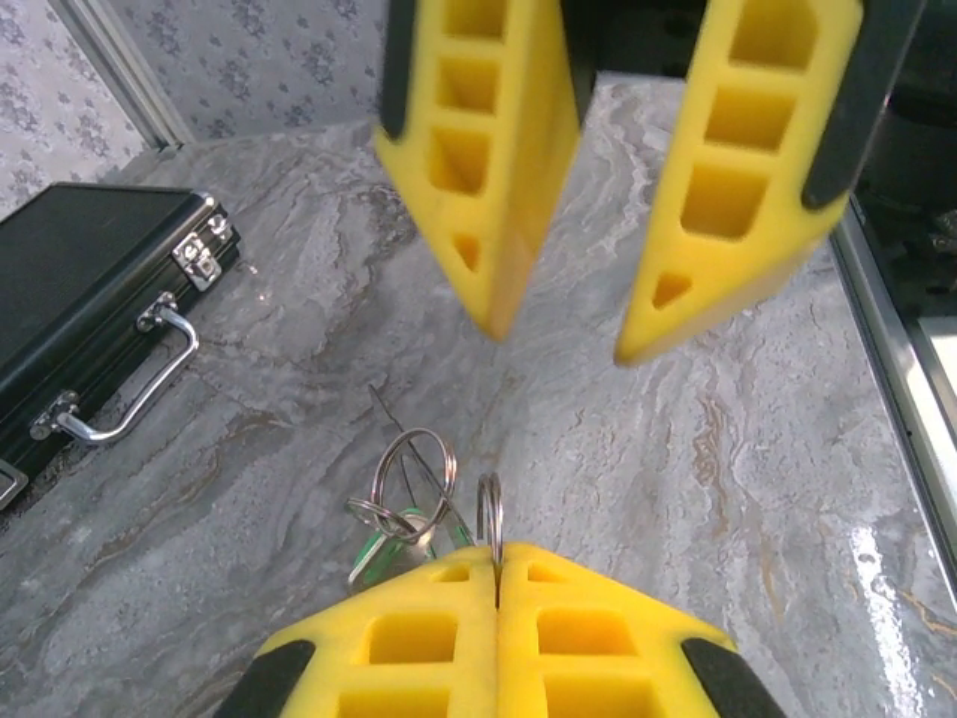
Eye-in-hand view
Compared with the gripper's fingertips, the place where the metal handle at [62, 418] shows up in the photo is higher.
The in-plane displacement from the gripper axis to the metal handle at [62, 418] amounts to 27.1 centimeters to the left and 11.9 centimeters down.
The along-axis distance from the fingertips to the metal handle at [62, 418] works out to 24.2 centimeters.
